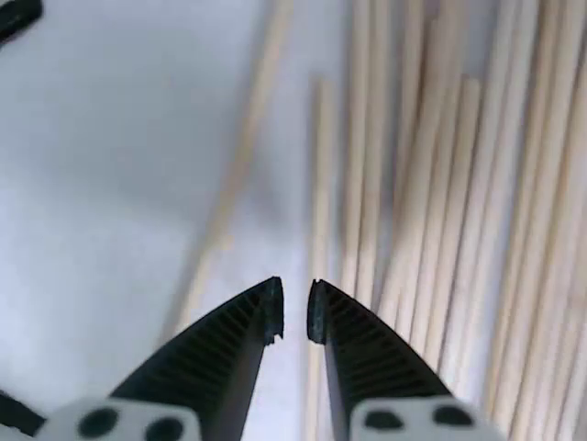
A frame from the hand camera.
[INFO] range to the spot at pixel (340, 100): 12.6 centimeters.
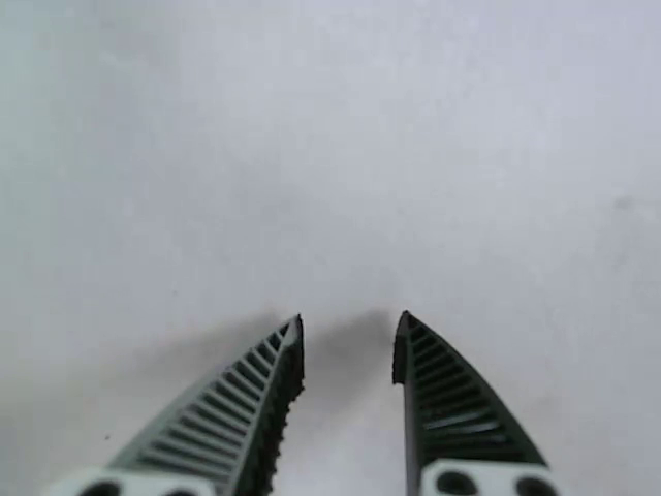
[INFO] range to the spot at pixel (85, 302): 12.5 centimeters.
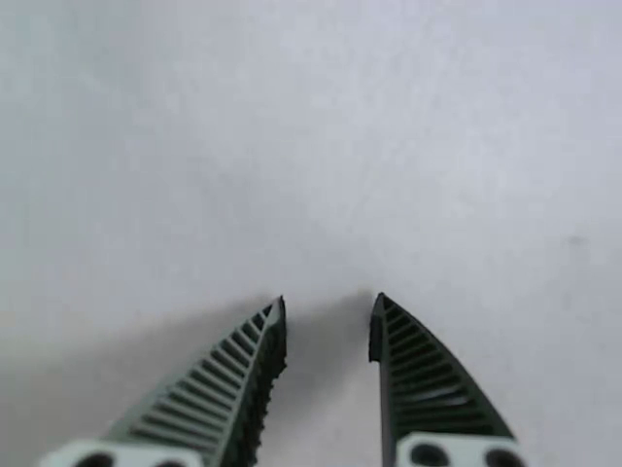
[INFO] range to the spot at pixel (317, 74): 13.0 centimeters.
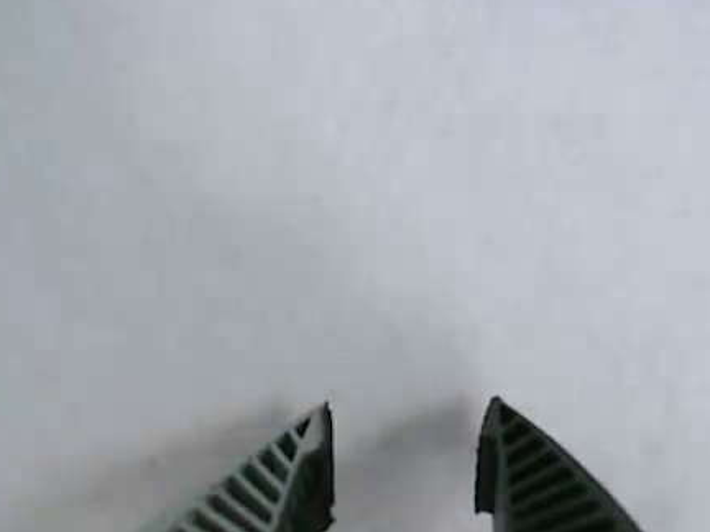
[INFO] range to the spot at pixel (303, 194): 13.4 centimeters.
